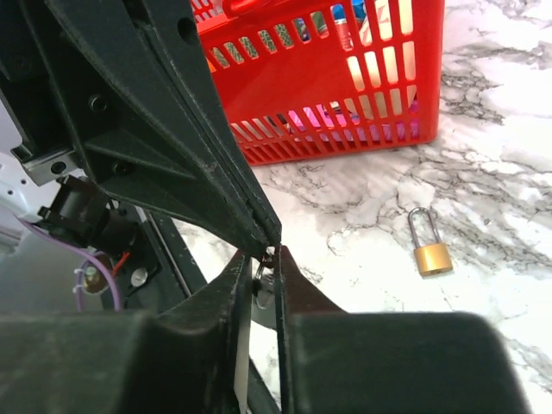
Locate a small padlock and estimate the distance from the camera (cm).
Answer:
(431, 256), 32.1 cm

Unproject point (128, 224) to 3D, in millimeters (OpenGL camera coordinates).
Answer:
(-237, -25, -531)

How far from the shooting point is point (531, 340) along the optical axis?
0.271 m

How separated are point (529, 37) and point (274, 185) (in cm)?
35.7

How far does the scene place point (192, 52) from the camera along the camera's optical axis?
0.114 metres

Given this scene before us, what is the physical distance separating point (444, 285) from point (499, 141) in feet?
0.560

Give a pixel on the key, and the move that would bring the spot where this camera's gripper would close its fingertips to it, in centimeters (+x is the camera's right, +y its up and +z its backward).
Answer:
(261, 275), offset (0.0, -0.6, 1.9)

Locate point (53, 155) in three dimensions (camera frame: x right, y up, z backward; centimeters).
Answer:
(-9.1, 2.1, -13.5)

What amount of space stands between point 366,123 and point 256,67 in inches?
5.26

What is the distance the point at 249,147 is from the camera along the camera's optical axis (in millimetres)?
446

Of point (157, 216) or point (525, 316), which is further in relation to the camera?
point (157, 216)

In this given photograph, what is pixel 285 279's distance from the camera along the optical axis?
0.102 metres

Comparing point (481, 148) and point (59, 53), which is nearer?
point (59, 53)

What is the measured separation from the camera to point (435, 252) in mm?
322

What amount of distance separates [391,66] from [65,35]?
0.842 feet

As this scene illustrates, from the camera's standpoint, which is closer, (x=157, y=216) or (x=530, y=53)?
(x=530, y=53)

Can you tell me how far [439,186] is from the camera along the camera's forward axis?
14.35 inches

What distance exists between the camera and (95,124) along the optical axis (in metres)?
0.127

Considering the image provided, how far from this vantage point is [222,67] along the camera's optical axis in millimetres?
311
